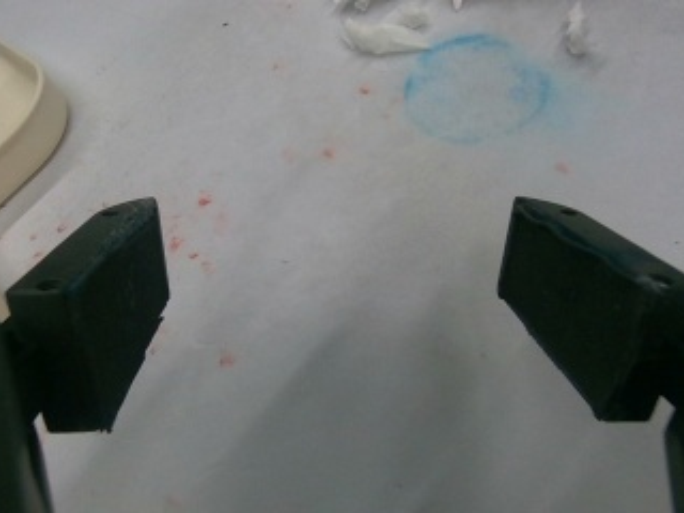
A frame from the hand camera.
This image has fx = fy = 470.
Which object, pixel column 537, row 353 or pixel column 631, row 95, has more distance to the camera? -> Pixel column 631, row 95
distance pixel column 251, row 75 and pixel column 437, row 420
No need to be exact. -> 0.15 metres
how far away is pixel column 251, row 75 from the camera in this shot
No need to be exact. -> 0.18 metres
Depth to pixel column 148, row 445, please. No need to be exact. -> 0.12 metres
How far is pixel column 150, row 103 away from pixel column 537, row 353? No need to be exact. -> 0.17 metres
I want the one farther from the camera, pixel column 437, row 420 or pixel column 268, row 165. -> Pixel column 268, row 165
Let me check the distance from pixel column 631, row 95 to pixel column 268, row 165. No need to be exact. -> 0.11 metres
Please tell me the depth of pixel column 150, row 103 as seen from the camera. No need to be exact. -> 0.19 metres
